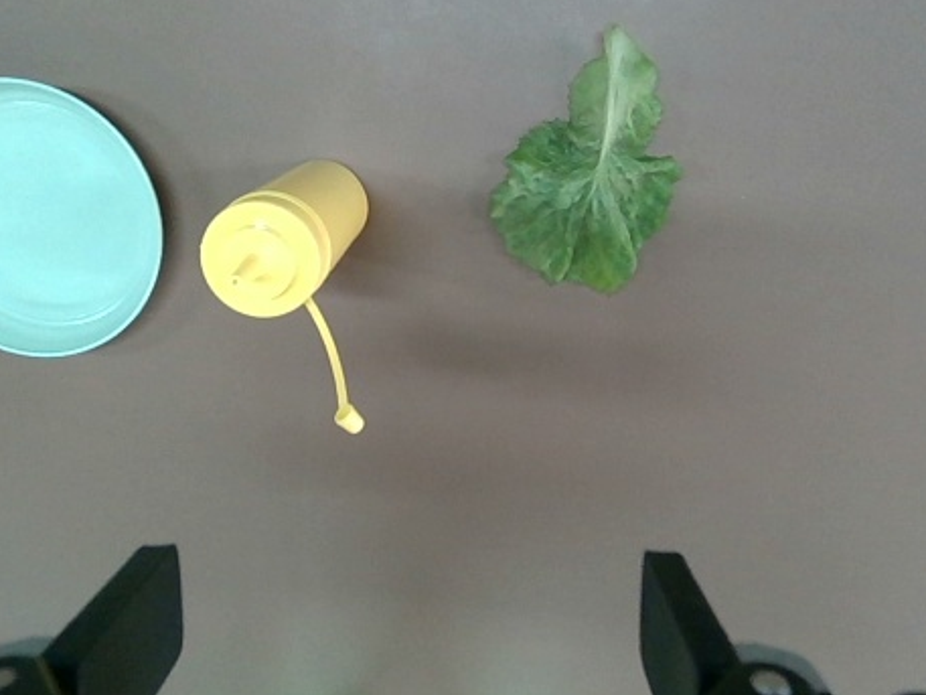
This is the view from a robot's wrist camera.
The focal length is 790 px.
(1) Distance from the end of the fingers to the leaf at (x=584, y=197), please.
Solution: 39.3 centimeters
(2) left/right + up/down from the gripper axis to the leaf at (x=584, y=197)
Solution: 9.1 centimeters right, 7.5 centimeters up
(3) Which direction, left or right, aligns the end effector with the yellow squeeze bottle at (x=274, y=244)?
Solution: Left
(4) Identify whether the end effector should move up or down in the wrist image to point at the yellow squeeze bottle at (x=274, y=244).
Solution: Up
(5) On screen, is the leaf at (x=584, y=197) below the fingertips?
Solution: No
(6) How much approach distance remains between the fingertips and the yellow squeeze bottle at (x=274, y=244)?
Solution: 23.2 centimeters
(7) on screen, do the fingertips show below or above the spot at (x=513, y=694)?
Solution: Above
